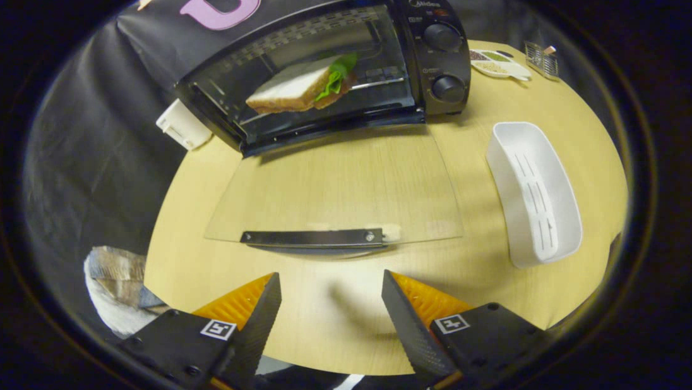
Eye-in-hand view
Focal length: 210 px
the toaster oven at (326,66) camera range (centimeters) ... 18.9
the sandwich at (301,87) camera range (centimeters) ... 18.2
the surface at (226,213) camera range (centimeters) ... 28.4
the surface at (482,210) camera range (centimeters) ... 16.8
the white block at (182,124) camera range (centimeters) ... 37.4
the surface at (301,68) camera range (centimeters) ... 21.3
